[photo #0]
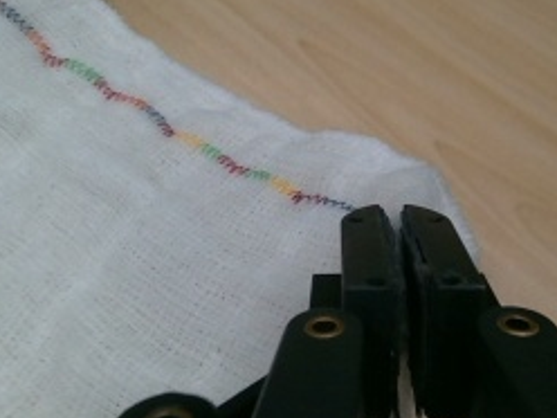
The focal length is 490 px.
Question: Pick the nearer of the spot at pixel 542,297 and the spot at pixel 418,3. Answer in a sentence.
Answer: That would be the spot at pixel 542,297.

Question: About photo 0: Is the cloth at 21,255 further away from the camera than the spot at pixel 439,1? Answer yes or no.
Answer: No.

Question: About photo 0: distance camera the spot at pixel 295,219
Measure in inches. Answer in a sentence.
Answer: I'd estimate 6.5 in.

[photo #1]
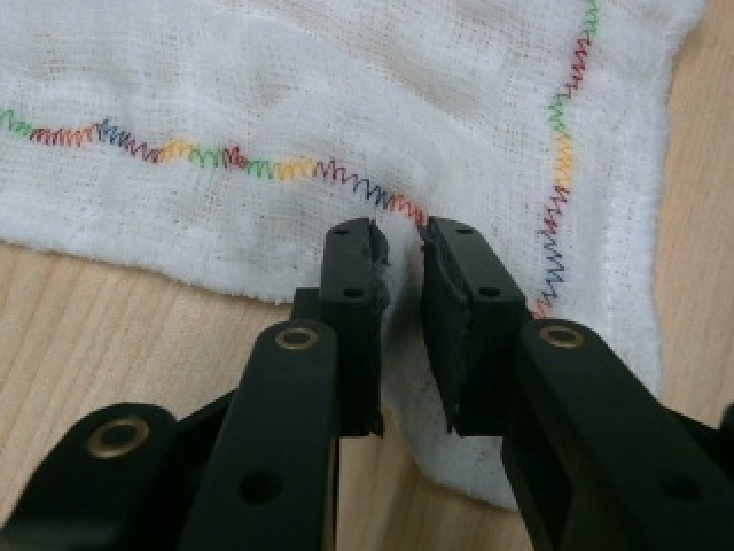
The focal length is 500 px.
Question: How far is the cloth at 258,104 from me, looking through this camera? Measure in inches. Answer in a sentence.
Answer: It's 4.9 in away.

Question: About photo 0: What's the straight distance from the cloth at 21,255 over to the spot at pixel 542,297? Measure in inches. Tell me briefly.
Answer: Looks like 6.6 in.

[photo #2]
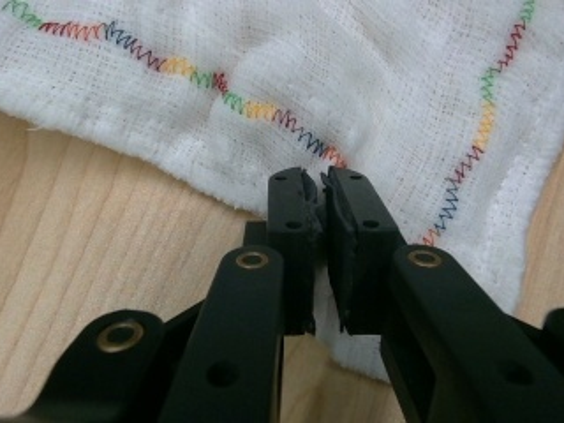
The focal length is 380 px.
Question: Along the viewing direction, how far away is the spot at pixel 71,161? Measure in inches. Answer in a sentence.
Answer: It's roughly 4.9 in from the lens.

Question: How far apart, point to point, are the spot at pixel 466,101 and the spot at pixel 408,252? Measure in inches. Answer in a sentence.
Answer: I'd say 2.8 in.

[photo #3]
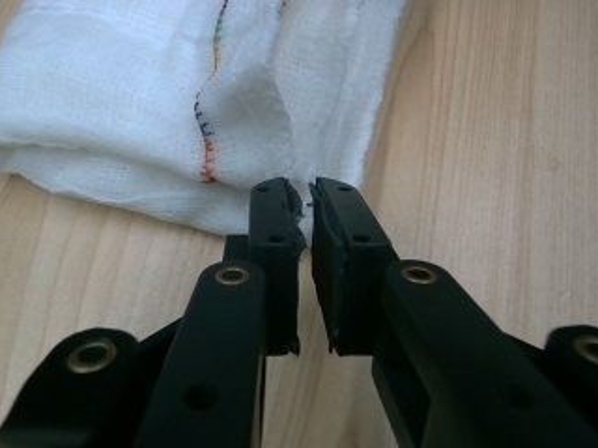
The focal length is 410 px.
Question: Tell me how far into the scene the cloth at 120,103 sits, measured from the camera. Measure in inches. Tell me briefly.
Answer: Somewhere near 4.6 in.

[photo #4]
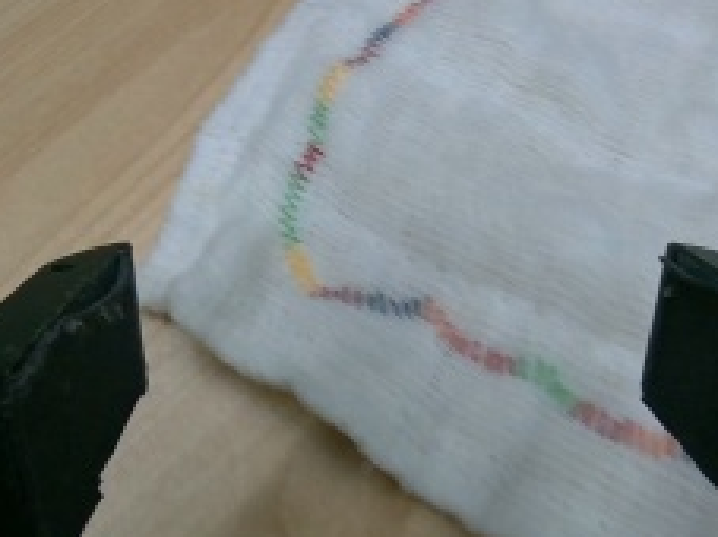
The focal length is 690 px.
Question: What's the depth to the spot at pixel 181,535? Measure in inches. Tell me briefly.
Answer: Close to 4.9 in.

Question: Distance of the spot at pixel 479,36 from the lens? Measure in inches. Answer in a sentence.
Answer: It's about 7.1 in away.

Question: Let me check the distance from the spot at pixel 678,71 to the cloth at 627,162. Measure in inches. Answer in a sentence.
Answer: They're about 1.2 in apart.

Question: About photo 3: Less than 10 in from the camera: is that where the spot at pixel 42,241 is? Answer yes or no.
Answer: Yes.

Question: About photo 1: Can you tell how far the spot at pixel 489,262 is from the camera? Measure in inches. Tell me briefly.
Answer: Approximately 3.3 in.

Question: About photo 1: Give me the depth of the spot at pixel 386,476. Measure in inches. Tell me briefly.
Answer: 4.0 in.

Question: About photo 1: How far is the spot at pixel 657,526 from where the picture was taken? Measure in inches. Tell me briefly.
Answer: Somewhere near 1.8 in.

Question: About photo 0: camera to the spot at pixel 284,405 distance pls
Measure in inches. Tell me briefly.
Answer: Close to 2.2 in.

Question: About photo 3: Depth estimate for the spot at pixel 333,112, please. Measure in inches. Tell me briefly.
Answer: 4.9 in, roughly.

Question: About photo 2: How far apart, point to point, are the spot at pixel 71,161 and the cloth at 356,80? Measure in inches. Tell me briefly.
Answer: Estimated: 3.8 in.

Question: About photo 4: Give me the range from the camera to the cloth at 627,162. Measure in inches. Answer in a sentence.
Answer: I'd estimate 6.3 in.

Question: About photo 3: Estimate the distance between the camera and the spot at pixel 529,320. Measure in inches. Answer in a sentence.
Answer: Its depth is about 4.6 in.

